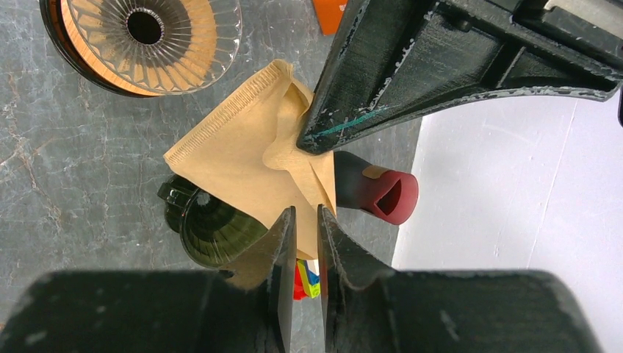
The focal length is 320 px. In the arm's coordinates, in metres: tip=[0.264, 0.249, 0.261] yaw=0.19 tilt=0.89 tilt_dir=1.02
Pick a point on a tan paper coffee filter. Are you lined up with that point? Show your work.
Tan paper coffee filter: pixel (236, 154)
Where the gripper would land if lowered vertically: (259, 191)
Error right in the picture ≈ -0.012 m
Error up in the picture ≈ 0.023 m
Picture right, in the arm's axes = (cos(yaw), sin(yaw)) = (cos(0.19), sin(0.19)) = (0.982, 0.189)
Picture up, in the arm's axes = (-sin(yaw), cos(yaw)) = (-0.189, 0.982)
Move = error right * picture right + error up * picture up = -0.012 * (0.982, 0.189) + 0.023 * (-0.189, 0.982) = (-0.016, 0.020) m
Target = tip + move = (0.264, 0.249) + (-0.016, 0.020) = (0.248, 0.269) m
Distance to move = sqrt((-0.016)^2 + 0.020^2) = 0.026 m
Lined up (within 0.02 m)? 0.026 >= 0.02, so no
